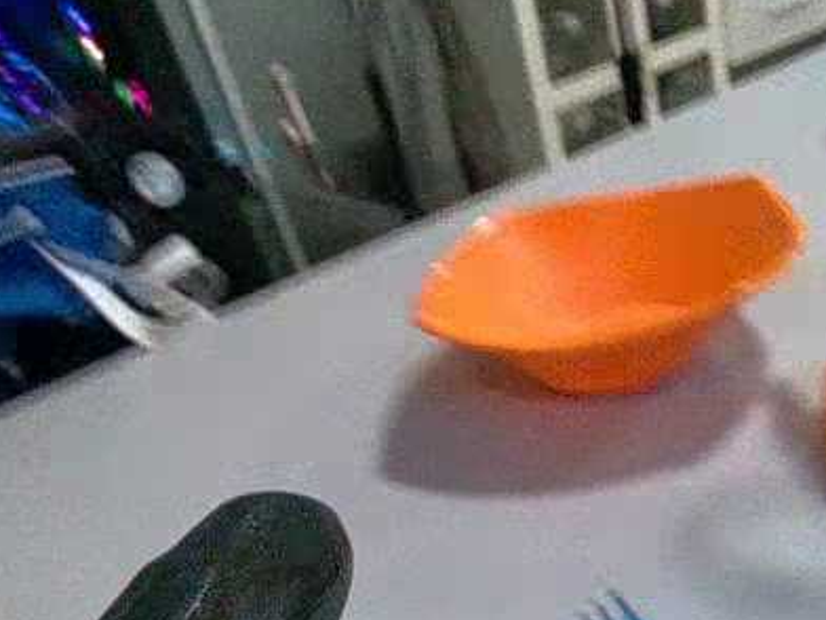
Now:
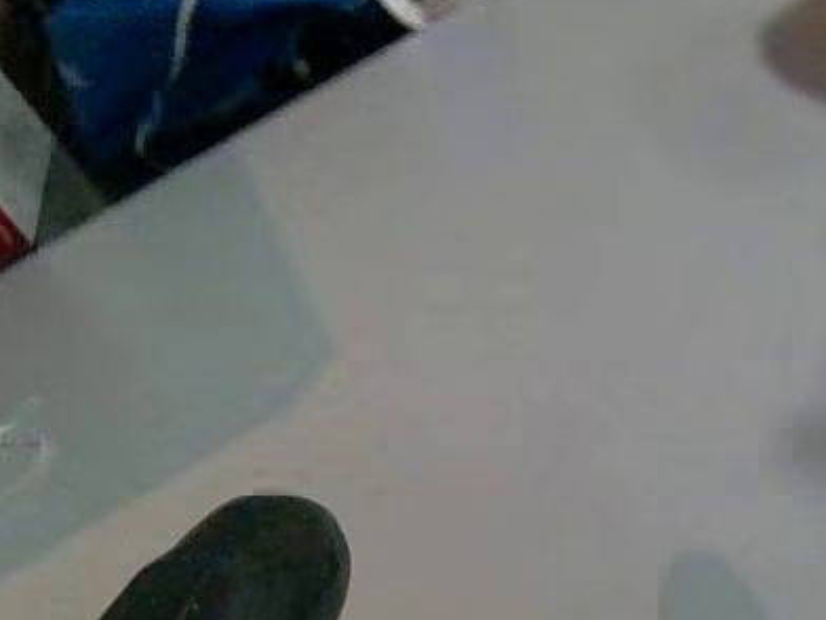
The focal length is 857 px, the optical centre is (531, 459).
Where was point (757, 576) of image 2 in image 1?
out of view
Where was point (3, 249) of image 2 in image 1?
out of view
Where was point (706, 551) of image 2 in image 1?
out of view
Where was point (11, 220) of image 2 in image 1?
out of view
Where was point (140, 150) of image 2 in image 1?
out of view
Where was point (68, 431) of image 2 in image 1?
out of view
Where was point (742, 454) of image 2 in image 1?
out of view
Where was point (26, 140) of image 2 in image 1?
out of view
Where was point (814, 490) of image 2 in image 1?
out of view
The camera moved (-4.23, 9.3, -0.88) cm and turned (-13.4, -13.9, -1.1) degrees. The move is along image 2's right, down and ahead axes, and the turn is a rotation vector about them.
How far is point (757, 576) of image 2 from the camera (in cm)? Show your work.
In image 1: out of view, so can't triangulate
Depth by eye ≈ 19.3 cm
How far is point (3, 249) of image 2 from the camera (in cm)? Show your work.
In image 1: out of view, so can't triangulate
Depth by eye ≈ 64.3 cm
